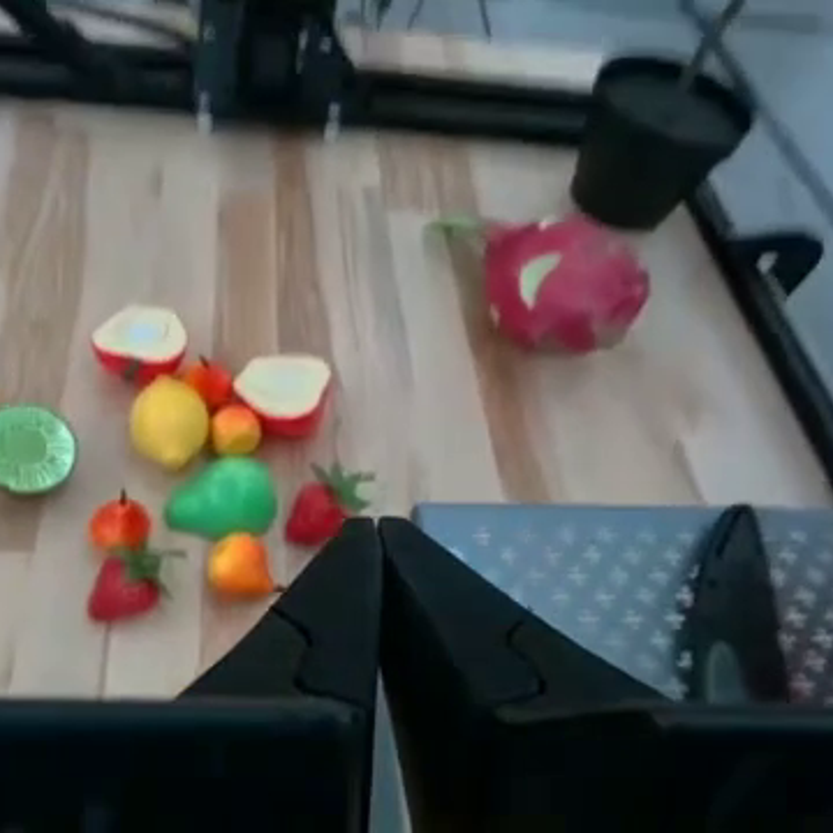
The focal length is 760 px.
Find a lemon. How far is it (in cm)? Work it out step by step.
Location: (170, 413)
Opposite edges: (139, 394), (198, 453)
Size in the image = sqrt((198 - 139)**2 + (453 - 394)**2) = 83 px
Physical size ~ 4.5 cm
Depth = focal length * physical size / size in the image = 760 * 4.5 / 83 = 41.2 cm
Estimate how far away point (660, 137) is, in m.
0.532
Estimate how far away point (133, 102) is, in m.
0.619
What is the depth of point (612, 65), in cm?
57.3
